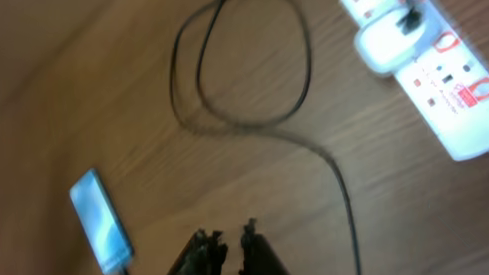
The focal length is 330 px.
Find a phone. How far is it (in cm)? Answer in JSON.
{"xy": [103, 228], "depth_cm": 51.8}
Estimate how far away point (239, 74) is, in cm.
42.6
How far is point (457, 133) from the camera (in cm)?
29.4
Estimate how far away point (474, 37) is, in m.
0.311
